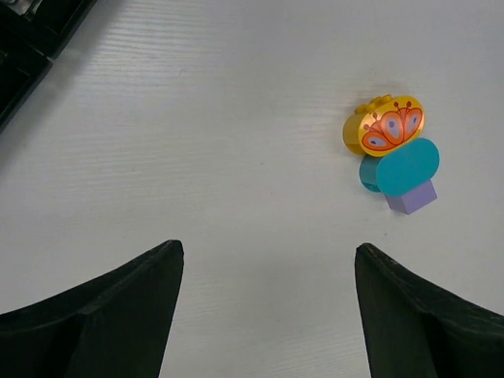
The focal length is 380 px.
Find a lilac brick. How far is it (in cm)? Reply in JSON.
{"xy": [412, 201], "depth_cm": 32.5}
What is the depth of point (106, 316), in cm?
8.5
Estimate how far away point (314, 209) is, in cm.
33.6
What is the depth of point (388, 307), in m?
0.10
